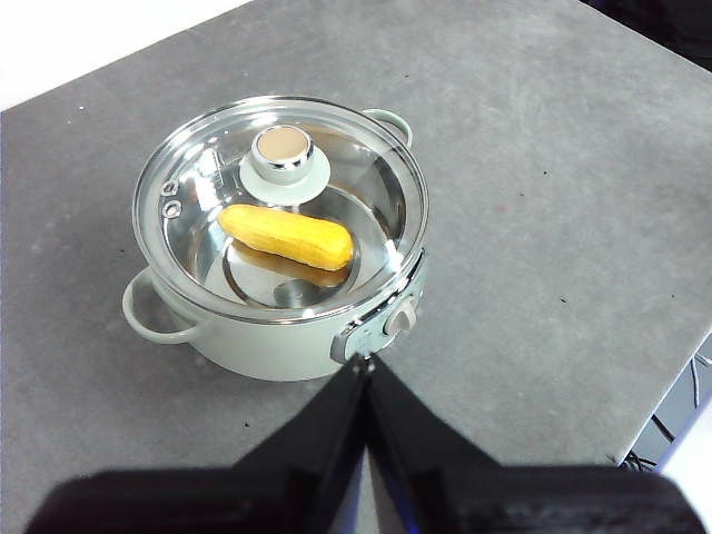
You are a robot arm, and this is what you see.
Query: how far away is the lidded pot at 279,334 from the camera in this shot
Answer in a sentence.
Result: The camera is 37 centimetres from the lidded pot at 279,334.
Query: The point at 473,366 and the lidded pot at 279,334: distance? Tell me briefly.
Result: 21 centimetres
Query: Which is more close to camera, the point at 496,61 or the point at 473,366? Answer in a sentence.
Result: It looks like the point at 473,366 is nearer.
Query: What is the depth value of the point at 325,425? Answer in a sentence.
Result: The camera is 9 centimetres from the point at 325,425.
